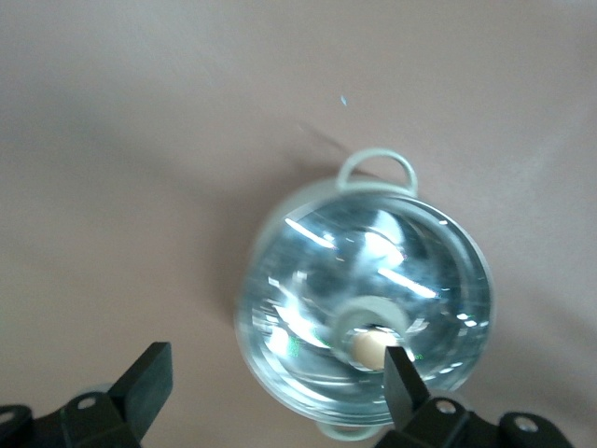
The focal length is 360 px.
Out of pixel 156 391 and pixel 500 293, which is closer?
pixel 156 391

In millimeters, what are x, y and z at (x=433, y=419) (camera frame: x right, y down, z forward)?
(36, 53, 99)

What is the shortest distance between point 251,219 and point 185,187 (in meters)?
0.091

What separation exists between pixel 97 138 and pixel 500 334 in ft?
1.910

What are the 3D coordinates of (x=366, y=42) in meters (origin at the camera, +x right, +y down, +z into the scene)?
(0.074, -0.212, 0.411)

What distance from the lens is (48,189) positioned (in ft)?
1.476

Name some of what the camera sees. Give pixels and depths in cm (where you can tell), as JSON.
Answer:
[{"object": "glass lid", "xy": [363, 309]}, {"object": "copper-coloured knob", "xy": [370, 347], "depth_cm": 28.4}]

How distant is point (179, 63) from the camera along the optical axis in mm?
417

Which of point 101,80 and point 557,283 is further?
point 557,283

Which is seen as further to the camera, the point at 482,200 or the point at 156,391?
the point at 482,200

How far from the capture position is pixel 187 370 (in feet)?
1.651

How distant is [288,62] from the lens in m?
0.416

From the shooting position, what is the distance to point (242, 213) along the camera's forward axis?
45.5 centimetres

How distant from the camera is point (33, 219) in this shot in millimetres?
458

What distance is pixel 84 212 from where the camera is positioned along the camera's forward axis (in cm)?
45.6

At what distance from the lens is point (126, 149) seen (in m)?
0.439

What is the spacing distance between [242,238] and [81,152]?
223mm

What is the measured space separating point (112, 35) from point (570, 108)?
1.782 ft
